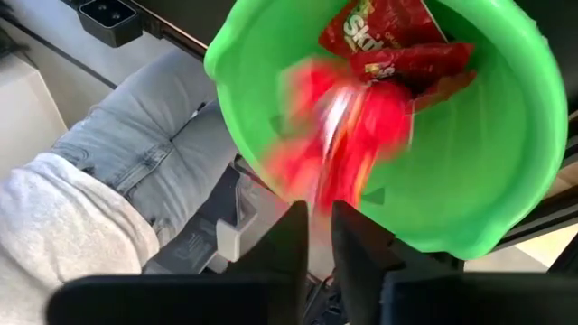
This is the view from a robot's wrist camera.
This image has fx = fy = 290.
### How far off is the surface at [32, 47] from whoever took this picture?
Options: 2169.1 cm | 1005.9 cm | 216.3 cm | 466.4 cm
216.3 cm

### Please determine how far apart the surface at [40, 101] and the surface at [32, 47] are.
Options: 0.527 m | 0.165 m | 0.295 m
0.527 m

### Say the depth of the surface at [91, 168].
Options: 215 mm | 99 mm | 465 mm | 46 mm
465 mm

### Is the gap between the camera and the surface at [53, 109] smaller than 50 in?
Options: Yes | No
No

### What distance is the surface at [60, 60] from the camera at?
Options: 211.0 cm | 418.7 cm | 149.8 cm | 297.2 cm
211.0 cm

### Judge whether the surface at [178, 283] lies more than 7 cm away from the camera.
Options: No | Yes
No

